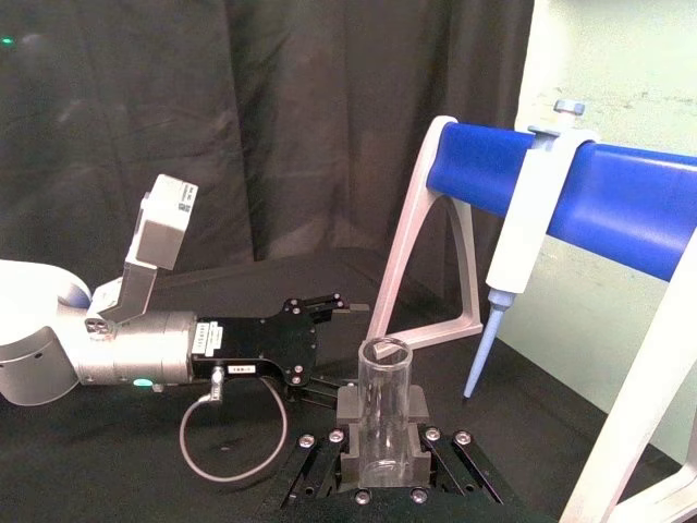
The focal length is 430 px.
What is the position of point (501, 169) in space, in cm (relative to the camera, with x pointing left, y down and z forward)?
(-13.1, -7.9, 36.3)

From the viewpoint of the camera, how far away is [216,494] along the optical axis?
0.348 meters

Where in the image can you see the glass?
(383,402)

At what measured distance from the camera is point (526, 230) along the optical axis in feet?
0.991

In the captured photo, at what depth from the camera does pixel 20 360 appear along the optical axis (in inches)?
11.33

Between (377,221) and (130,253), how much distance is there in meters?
0.641

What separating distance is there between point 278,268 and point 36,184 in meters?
0.379

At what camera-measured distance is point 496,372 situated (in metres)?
0.503

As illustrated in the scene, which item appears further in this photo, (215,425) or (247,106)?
(247,106)

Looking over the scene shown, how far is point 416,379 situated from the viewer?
0.491m

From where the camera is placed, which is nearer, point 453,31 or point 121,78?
point 121,78

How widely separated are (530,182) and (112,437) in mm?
425

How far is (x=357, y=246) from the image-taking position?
2.866 feet

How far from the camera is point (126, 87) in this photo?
0.604 meters

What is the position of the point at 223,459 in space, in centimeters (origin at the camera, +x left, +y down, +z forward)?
(11.0, 17.5, 38.0)

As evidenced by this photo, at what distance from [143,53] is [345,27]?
0.310 m

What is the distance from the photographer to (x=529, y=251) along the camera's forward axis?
0.307 meters

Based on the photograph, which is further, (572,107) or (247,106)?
(247,106)
